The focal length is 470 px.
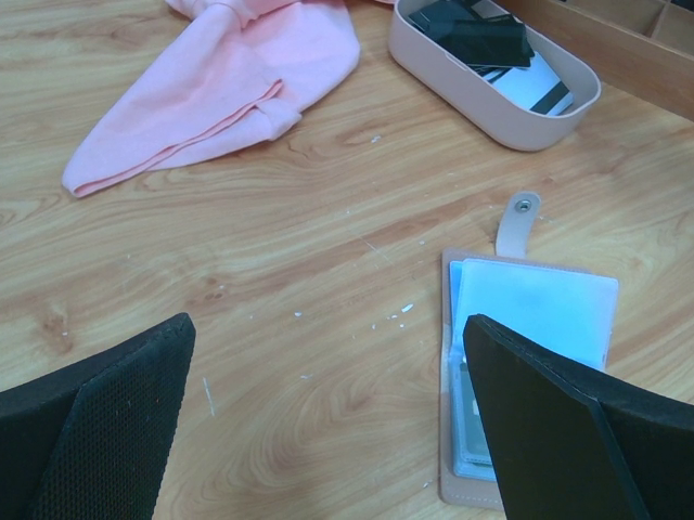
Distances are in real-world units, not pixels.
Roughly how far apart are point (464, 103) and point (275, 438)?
30.2 centimetres

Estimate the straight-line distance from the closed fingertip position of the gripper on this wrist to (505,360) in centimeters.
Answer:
5.6

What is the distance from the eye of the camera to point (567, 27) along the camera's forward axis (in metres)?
0.452

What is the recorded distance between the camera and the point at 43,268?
11.06 inches

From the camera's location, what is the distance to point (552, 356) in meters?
0.107

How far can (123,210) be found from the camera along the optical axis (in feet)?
1.023

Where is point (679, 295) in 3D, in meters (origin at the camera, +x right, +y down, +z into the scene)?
(0.239, 0.025, 0.341)

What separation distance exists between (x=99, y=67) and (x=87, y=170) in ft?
0.407

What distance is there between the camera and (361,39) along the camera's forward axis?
45.3 cm

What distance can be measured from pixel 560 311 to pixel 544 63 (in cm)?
24.0

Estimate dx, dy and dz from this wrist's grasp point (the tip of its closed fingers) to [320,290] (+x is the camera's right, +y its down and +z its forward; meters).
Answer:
(-0.011, 0.000, 0.152)

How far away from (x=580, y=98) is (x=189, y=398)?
390mm

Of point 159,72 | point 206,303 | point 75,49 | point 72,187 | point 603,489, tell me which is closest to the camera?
point 603,489

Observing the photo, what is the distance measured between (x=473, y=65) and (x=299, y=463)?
1.125ft

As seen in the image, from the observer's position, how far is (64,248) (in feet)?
0.952

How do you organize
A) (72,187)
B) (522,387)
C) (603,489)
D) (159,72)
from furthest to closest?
(159,72) → (72,187) → (522,387) → (603,489)

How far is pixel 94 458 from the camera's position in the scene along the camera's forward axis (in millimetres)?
86

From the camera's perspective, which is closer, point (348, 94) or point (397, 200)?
point (397, 200)

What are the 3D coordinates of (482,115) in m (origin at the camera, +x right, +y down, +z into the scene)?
(0.111, -0.119, 0.389)

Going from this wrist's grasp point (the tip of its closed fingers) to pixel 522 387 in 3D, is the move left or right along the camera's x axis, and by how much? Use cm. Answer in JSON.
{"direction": "right", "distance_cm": 4.5}

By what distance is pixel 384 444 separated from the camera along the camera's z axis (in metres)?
0.256

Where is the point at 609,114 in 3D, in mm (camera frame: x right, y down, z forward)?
(246, -137, 445)

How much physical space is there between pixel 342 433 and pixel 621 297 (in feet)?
0.726

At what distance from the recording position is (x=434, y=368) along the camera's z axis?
0.283 m

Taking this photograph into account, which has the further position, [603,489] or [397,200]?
[397,200]

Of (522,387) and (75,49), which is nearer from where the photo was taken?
(522,387)

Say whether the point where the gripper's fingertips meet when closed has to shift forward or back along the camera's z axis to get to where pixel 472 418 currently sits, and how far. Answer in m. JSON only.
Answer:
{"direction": "forward", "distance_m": 0.108}
